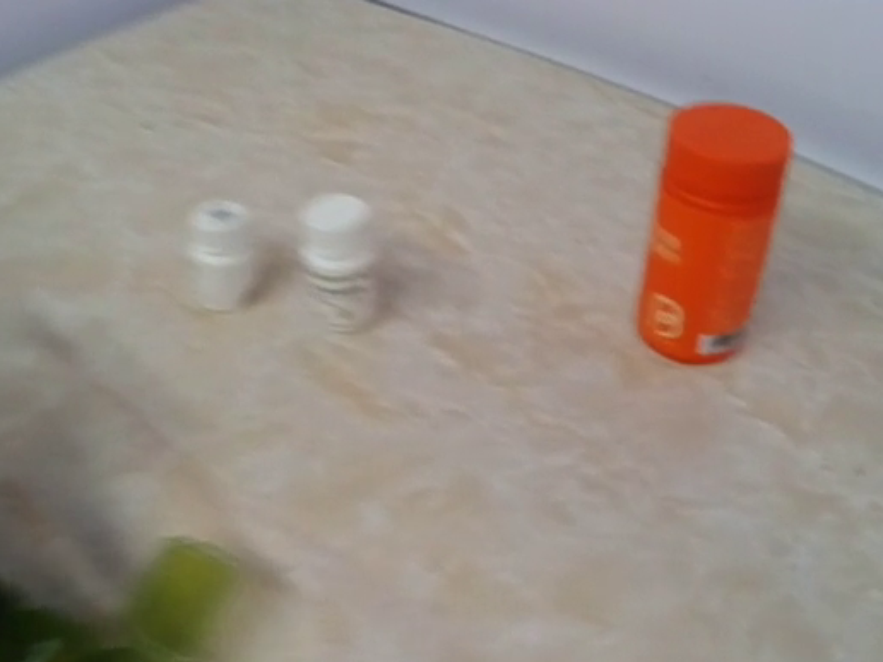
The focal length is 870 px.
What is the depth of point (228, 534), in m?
0.33
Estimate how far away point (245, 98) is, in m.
0.60
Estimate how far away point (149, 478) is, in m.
0.35
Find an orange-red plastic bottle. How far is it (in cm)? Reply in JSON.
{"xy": [728, 158], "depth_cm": 31.4}
